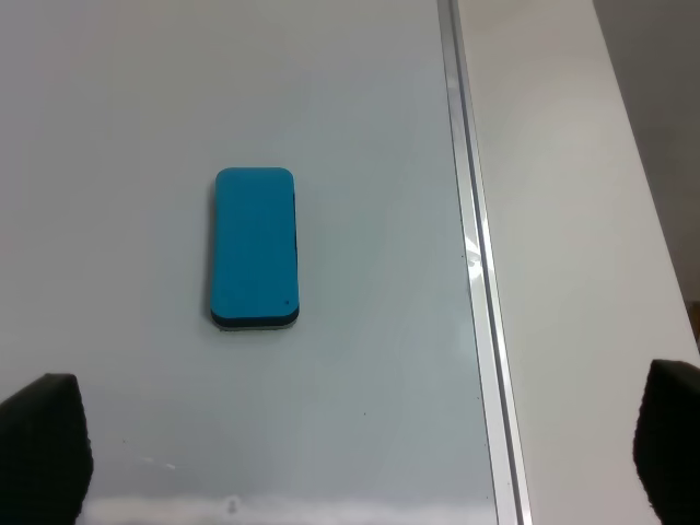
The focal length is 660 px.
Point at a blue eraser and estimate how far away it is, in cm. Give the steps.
Location: (254, 272)
Endpoints: (214, 248), (295, 248)
Size in pixels = 295 − 214 = 81 px
True size ≈ 5.1 cm
Distance from the camera = focal length × true size ÷ size in pixels = 660 × 5.1 ÷ 81 = 41.6 cm
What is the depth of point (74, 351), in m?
0.392
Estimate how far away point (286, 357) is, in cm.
40.8
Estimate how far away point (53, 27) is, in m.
0.555
